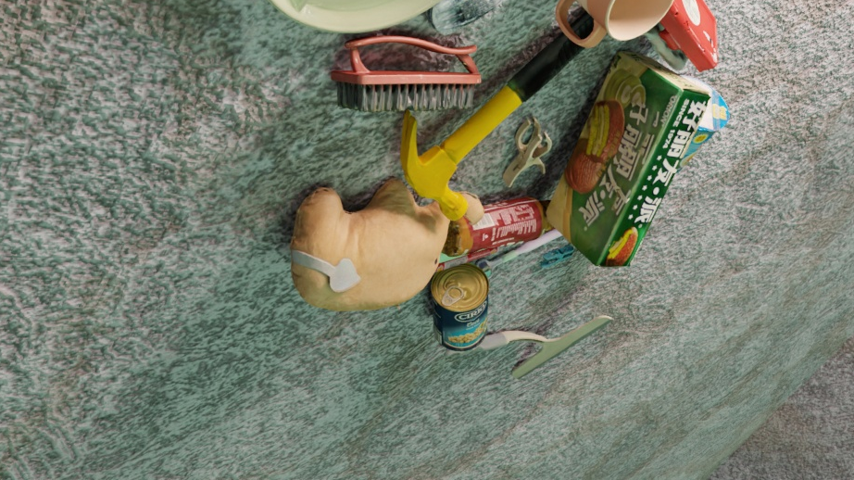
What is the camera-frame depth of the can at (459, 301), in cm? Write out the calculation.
Edge pixels: (459, 264), (459, 351)
Real span across the line of sight ≈ 11.5 cm
Span in pixels = 351 − 264 = 87 px
Focal length ≈ 850 px
Distance = focal length × real span ÷ span in pixels = 850 × 11.5 ÷ 87 = 112.4 cm
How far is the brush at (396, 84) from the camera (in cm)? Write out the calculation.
Edge pixels: (330, 74), (480, 74)
Real span across the line of sight ≈ 14.1 cm
Span in pixels = 480 − 330 = 150 px
Distance = focal length × real span ÷ span in pixels = 850 × 14.1 ÷ 150 = 79.9 cm
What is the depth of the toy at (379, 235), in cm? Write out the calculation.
Edge pixels: (290, 244), (445, 244)
Real span across the line of sight ≈ 16.9 cm
Span in pixels = 445 − 290 = 155 px
Distance = focal length × real span ÷ span in pixels = 850 × 16.9 ÷ 155 = 92.7 cm
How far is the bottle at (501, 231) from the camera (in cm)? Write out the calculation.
Edge pixels: (447, 237), (544, 214)
Real span across the line of sight ≈ 12.6 cm
Span in pixels = √((544 − 447)² + (237 − 214)²) = 100 px
Distance = focal length × real span ÷ span in pixels = 850 × 12.6 ÷ 100 = 107.1 cm
